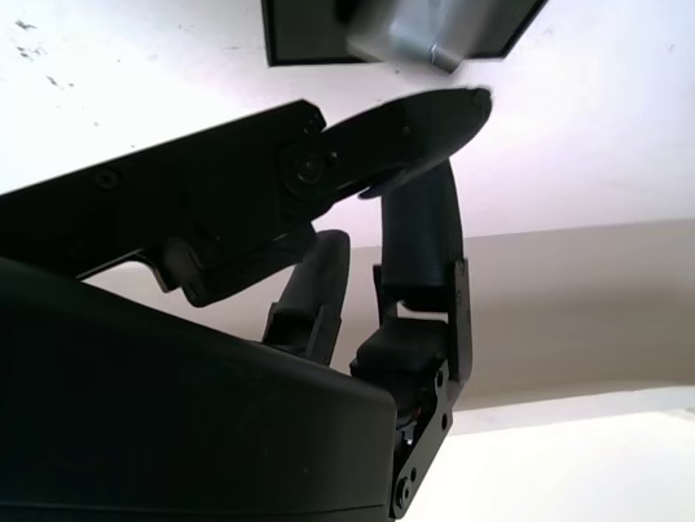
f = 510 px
Input: Work out how far point <215, 100> is from the camera's viewpoint. Measure in m. Digits only.
Output: 0.266
Input: Is point <563, 510> at a shallower depth than point <605, 77>?
Output: no
Input: How much farther than point <95, 52> is point <95, 139> from the camera? Measure in m. Digits only.
Output: 0.070
Input: What's the range from the camera to point <167, 114>? Measure in m. Digits only.
Output: 0.273
Input: Determine whether point <571, 56> is located at a distance greater than 0.1 m from the camera.
Output: yes
